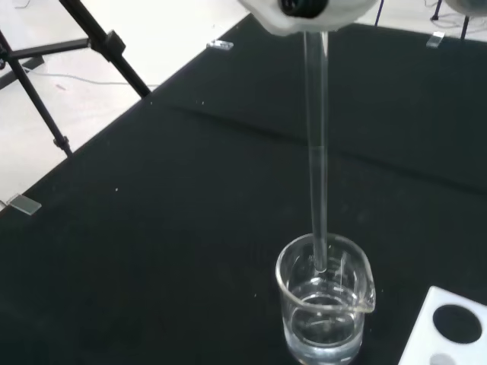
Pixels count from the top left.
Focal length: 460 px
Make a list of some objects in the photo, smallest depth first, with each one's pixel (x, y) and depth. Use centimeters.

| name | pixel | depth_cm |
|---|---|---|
| white rack with holes | [425, 345] | 29.6 |
| glass beaker | [323, 312] | 31.9 |
| black tripod | [110, 46] | 69.0 |

